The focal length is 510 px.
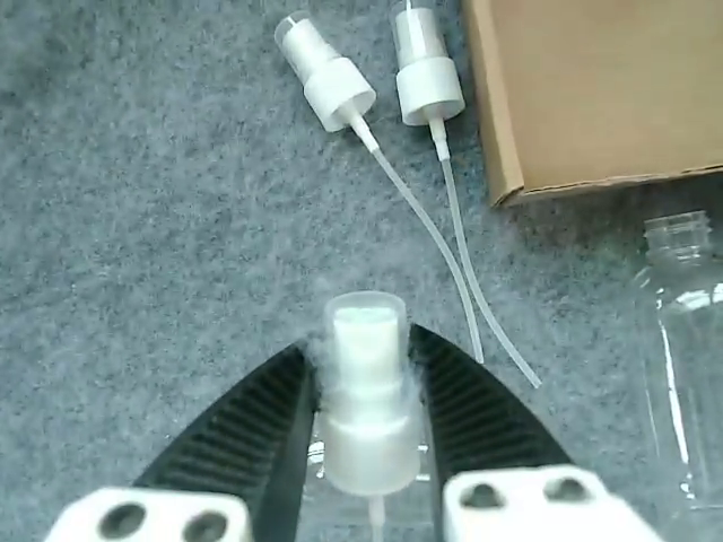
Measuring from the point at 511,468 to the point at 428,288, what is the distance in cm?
11.7

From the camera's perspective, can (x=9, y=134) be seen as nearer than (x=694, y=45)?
No

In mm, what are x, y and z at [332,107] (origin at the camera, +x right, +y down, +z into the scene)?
(-10, -58, 183)

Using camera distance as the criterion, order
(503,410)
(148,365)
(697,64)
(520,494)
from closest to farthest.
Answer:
(520,494)
(503,410)
(697,64)
(148,365)

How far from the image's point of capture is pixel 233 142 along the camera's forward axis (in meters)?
0.208

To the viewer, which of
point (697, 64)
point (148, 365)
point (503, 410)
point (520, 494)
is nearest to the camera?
point (520, 494)

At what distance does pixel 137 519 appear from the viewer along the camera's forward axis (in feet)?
0.243

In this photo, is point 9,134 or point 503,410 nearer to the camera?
point 503,410

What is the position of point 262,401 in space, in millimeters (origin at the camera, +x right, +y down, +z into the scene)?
(-21, 27, 107)

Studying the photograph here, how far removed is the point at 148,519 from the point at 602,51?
0.655 ft

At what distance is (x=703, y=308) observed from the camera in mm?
185

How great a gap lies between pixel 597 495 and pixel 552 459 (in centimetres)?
1.1

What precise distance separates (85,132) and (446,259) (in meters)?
0.161

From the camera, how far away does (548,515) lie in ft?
0.235

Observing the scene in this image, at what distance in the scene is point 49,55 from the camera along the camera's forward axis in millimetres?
219

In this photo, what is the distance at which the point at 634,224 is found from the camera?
0.616ft

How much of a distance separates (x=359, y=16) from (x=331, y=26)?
0.012m

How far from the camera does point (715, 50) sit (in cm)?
18.0

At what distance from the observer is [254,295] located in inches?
8.23

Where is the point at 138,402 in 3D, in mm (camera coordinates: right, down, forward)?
(-95, 56, 218)

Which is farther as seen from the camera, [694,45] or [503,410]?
[694,45]

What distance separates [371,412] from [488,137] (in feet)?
0.331

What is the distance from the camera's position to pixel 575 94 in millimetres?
187
